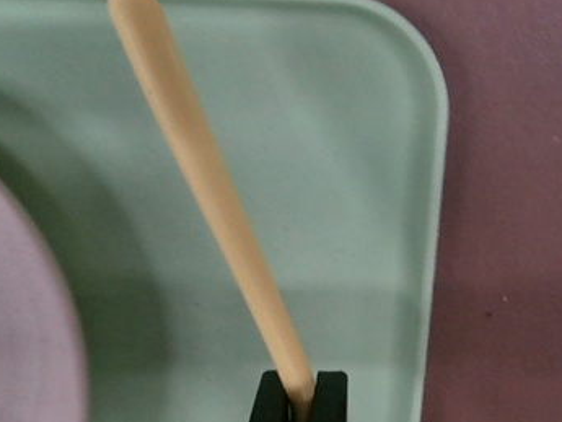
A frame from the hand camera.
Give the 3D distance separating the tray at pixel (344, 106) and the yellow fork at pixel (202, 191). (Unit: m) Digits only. 0.062
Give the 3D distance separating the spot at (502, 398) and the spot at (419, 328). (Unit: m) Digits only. 0.042
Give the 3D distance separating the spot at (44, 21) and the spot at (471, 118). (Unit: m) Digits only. 0.134
